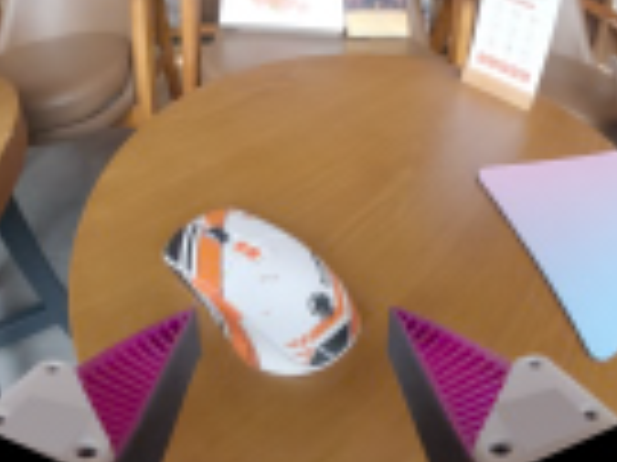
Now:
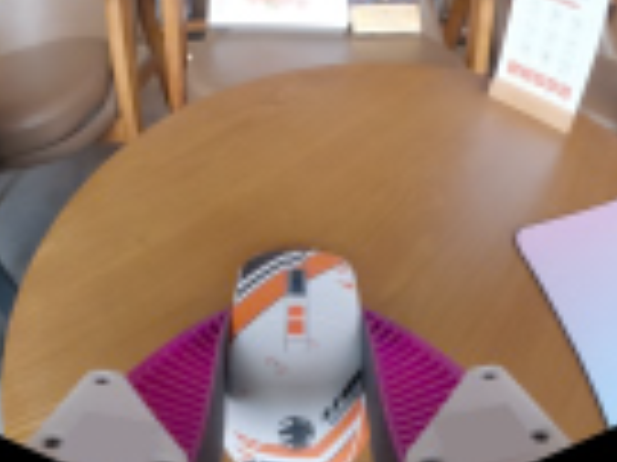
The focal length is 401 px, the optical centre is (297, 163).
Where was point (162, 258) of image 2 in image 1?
[208, 177]
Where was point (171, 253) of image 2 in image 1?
[215, 174]
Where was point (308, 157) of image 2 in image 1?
[316, 116]
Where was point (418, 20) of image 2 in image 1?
[406, 26]
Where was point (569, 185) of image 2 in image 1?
[525, 145]
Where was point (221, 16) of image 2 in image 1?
[231, 17]
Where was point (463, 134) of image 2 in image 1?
[438, 106]
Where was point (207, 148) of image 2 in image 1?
[237, 108]
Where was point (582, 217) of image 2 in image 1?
[535, 166]
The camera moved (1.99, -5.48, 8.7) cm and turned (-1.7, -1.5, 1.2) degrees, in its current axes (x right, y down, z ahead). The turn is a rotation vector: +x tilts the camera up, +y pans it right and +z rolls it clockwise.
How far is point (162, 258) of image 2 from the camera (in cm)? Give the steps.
Same point in image 1: (208, 177)
Lens distortion: too large to triangulate
Estimated depth ≈ 23.2 cm
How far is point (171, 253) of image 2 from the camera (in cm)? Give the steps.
Same point in image 1: (215, 174)
Lens distortion: too large to triangulate
Estimated depth ≈ 23.5 cm
